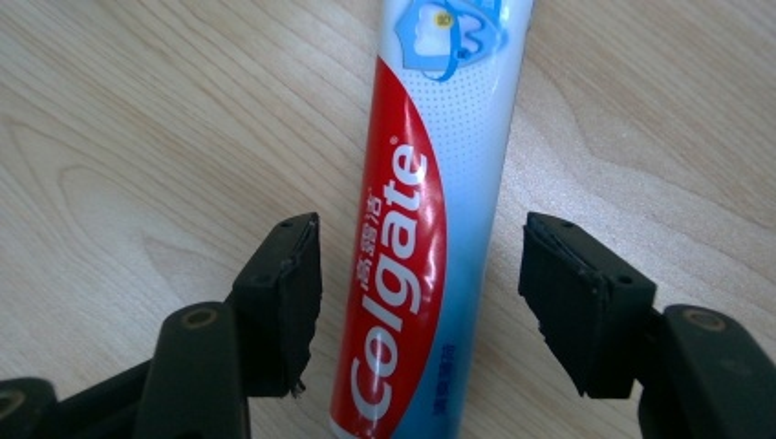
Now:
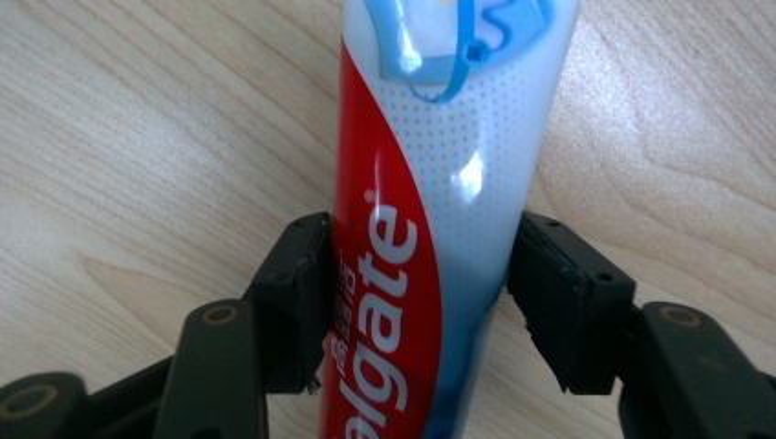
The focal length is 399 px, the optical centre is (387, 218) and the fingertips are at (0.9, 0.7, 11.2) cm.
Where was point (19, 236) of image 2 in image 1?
[98, 219]
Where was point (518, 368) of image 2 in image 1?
[516, 344]
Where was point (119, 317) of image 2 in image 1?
[160, 294]
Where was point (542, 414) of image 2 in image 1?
[543, 397]
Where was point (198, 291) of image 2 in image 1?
[237, 268]
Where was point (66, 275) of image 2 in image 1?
[127, 254]
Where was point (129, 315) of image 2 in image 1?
[169, 292]
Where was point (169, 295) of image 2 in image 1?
[211, 272]
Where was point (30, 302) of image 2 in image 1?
[86, 281]
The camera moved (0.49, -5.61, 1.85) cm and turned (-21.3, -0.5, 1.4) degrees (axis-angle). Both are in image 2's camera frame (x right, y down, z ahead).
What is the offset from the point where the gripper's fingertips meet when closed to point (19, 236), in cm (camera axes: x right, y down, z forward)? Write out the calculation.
Same point in image 1: (98, 219)
Lens distortion: small
Without the rotation = (98, 219) rotated by (21.3, 0.5, -1.4) degrees = (82, 72)
Shift in y = 72 − 236 = -164 px
Pixels from centre = 72 − 218 = -146 px
Depth = (focal length × move down − pixels from centre × move ahead) ÷ shift = (399 × (-5.61) − (-146) × 1.85) ÷ (-164) = (-2238.39 − (-270.1)) ÷ (-164) = -1968.29 ÷ (-164) = 12.0 cm
Right of the camera = (x − centre x) × depth ÷ focal length = (19 − 387) × 12.0 ÷ 399 = -11.1 cm
Down from the camera = (y − centre y) × depth ÷ focal length = (236 − 218) × 12.0 ÷ 399 = 0.5 cm
From the fingertips = (right, down, depth) − fingertips = (-11.1, 0.5, 12.0) − (0.9, 0.7, 11.2) = (-12.0, -0.2, 0.8) cm
If I closed now, would that point be between the fingertips? no
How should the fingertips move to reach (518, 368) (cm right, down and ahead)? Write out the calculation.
Same point in image 1: (516, 344)
Lens distortion: small
Without the rotation = (516, 344) rotated by (21.3, 0.5, -1.4) degrees = (515, 189)
Shift in y = 189 − 368 = -179 px
Pixels from centre = 189 − 218 = -29 px
Depth = (focal length × move down − pixels from centre × move ahead) ÷ shift = (399 × (-5.61) − (-29) × 1.85) ÷ (-179) = (-2238.39 − (-53.65)) ÷ (-179) = -2184.74 ÷ (-179) = 12.2 cm
Right of the camera = (x − centre x) × depth ÷ focal length = (518 − 387) × 12.2 ÷ 399 = 4.0 cm
Down from the camera = (y − centre y) × depth ÷ focal length = (368 − 218) × 12.2 ÷ 399 = 4.6 cm
From the fingertips = (right, down, depth) − fingertips = (4.0, 4.6, 12.2) − (0.9, 0.7, 11.2) = (3.1, 3.9, 1.0) cm
If I closed now, would that point be between the fingertips? no
